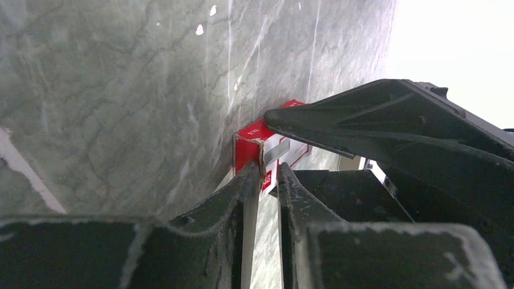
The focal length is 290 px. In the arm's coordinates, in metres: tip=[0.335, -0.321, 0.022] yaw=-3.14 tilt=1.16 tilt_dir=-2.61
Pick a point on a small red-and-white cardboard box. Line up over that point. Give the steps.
Small red-and-white cardboard box: pixel (263, 147)
Spot straight below the gripper: (267, 166)
Offset right in the image ≈ -0.001 m
Offset up in the image ≈ 0.011 m
Image right, in the arm's axes = (cos(yaw), sin(yaw)) = (cos(-3.14), sin(-3.14)) = (-1.000, -0.002)
Image up, in the arm's axes = (-sin(yaw), cos(yaw)) = (0.002, -1.000)
Move = offset right × image right + offset up × image up = -0.001 × (-1.000, -0.002) + 0.011 × (0.002, -1.000) = (0.001, -0.011) m
Target = tip + move = (0.335, -0.321) + (0.001, -0.011) = (0.336, -0.332) m
Distance to move = √(0.001² + (-0.011)²) = 0.011 m
Lined up before moving (within 0.02 m)? 0.011 < 0.02, so yes
